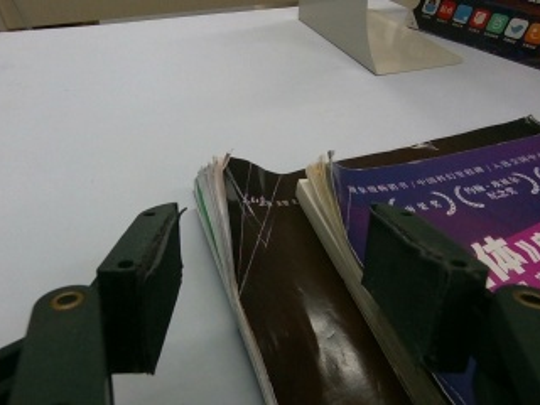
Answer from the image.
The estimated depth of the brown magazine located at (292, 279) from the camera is 132 millimetres.
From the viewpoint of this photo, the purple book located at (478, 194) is 158 millimetres away.
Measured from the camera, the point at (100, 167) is 186 millimetres away.
